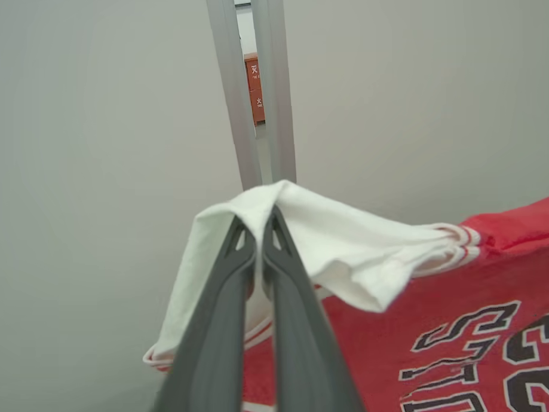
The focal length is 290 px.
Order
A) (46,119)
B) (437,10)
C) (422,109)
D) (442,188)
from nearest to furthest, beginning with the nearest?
(46,119)
(437,10)
(422,109)
(442,188)

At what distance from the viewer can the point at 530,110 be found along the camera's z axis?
1.677ft

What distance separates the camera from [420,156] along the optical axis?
0.50 meters

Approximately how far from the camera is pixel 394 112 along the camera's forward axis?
448 mm

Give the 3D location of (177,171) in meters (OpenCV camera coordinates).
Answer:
(-0.137, -0.049, 0.401)

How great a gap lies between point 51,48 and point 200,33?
16.7cm

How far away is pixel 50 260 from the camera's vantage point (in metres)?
0.41

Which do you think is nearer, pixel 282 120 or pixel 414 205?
pixel 282 120

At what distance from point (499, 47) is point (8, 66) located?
653mm

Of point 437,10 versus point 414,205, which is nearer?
point 437,10

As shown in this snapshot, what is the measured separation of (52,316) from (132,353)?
0.17 m

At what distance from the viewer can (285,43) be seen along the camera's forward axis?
1.187ft

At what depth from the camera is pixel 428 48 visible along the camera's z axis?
16.21 inches

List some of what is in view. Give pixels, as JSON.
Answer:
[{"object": "white sleeve", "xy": [322, 242]}]

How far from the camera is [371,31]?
381 mm

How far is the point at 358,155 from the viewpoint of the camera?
468 mm

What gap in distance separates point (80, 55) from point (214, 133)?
178 mm

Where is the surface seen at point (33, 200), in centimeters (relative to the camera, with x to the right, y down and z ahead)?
(-32.6, -0.7, 36.2)
